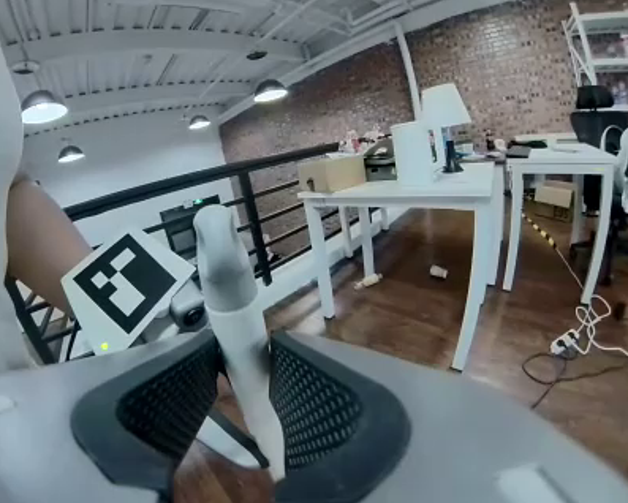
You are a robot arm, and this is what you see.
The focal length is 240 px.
Q: distance from camera to point x=317, y=71? I need it in centimetres. No need to be exact.
A: 388
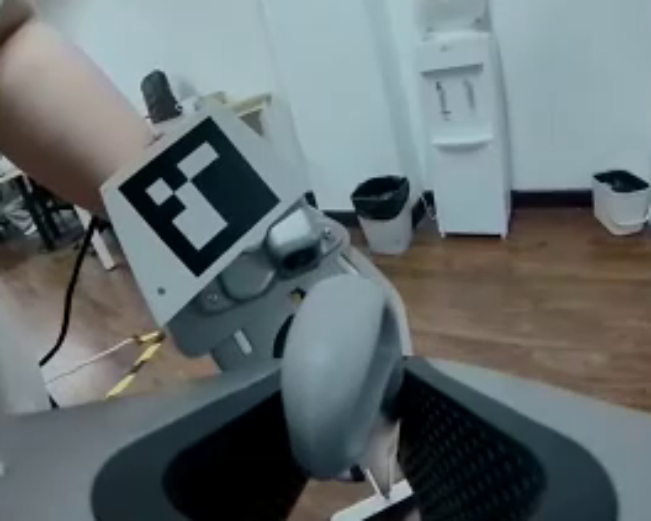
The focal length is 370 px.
Q: distance from camera to point x=163, y=30? I need it in centimetres. No need to be exact.
A: 219
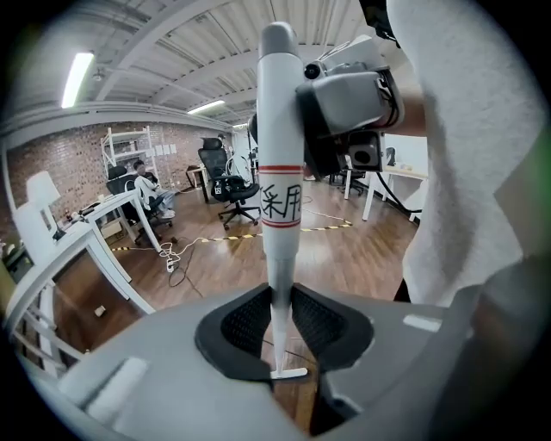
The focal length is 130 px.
Q: distance from camera to point x=356, y=245? I need it in centimetres. No need to be exact.
A: 128
